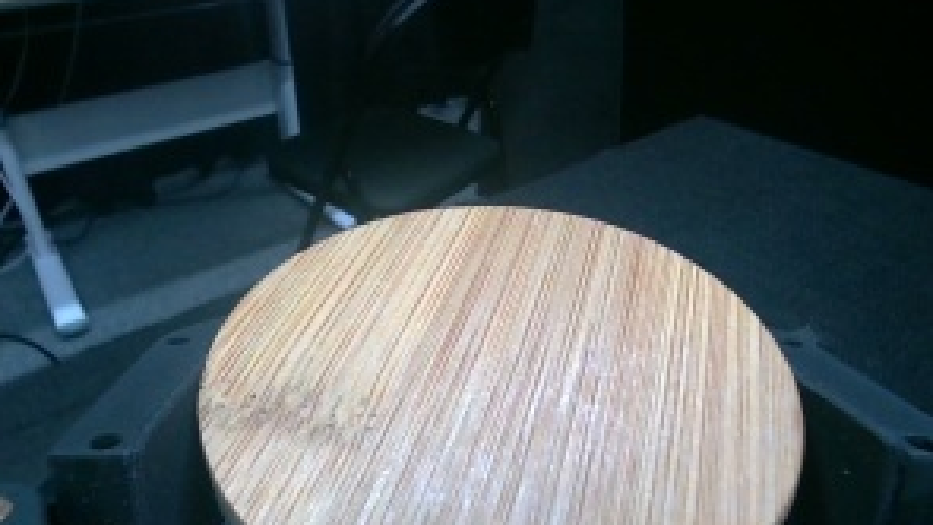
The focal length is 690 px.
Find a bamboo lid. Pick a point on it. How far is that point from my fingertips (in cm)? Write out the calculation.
Where the fingertips would meet: at (473, 359), depth ≈ 11.4 cm
Bamboo lid: at (498, 415), depth ≈ 7.4 cm
Forward = object depth - fingertip depth = 7.4 - 11.4 = -4.0 cm
Right of the fingertips ≈ -0.1 cm
Down from the fingertips ≈ 0.4 cm
Straight-line distance = sqrt(forward^2 + right^2 + down^2) = sqrt((-4.0)^2 + (-0.1)^2 + 0.4^2) = 4.0 cm
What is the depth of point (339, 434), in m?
0.072
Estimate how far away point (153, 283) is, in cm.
174.0
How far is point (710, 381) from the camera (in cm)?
7.7
